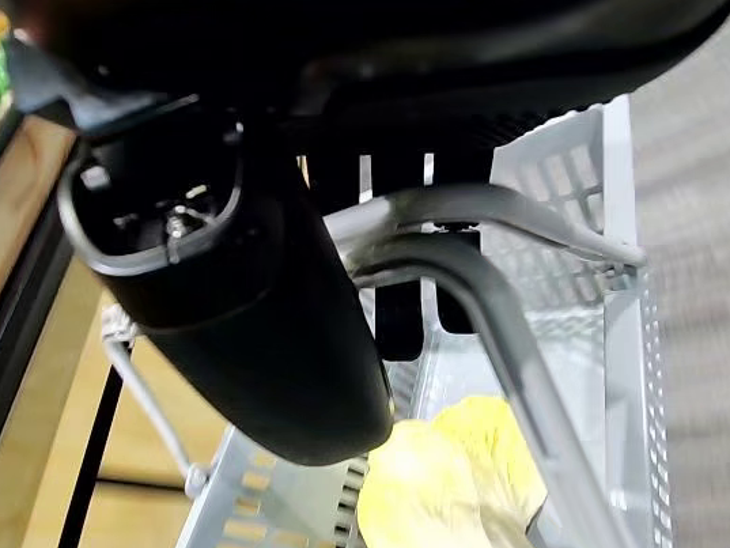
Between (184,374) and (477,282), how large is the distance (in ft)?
0.212

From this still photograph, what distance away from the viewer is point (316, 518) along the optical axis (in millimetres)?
318

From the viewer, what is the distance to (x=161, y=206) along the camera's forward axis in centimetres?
5.7

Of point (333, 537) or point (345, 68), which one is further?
point (333, 537)

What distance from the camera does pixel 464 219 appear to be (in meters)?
0.097

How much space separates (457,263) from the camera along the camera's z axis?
94mm

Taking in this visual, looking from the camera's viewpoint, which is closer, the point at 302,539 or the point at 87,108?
the point at 87,108

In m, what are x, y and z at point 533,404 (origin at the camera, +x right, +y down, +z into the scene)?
(0.042, 0.032, 0.101)

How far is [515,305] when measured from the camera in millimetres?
97

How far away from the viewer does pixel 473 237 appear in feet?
0.344

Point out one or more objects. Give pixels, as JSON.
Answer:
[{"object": "handles", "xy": [483, 204]}]

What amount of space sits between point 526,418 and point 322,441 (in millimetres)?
54

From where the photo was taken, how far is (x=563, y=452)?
107 mm

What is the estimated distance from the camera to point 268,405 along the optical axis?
7.4cm

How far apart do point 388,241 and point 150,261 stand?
53 millimetres

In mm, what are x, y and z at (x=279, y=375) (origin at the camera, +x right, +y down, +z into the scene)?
(-15, 17, 69)

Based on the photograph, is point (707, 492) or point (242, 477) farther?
point (707, 492)

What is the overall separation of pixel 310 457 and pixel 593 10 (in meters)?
0.088
